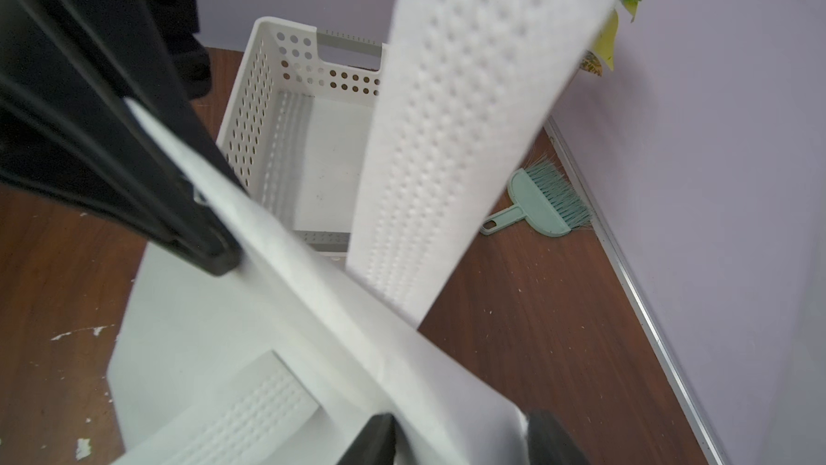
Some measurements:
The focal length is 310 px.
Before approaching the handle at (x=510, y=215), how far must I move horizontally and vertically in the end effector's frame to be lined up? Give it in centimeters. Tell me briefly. The gripper should go 9.1cm to the right and 7.1cm down.
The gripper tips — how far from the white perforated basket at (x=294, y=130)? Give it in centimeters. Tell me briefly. The white perforated basket at (x=294, y=130) is 44.5cm away.
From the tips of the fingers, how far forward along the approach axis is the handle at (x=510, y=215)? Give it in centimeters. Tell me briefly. 37.9cm or so.
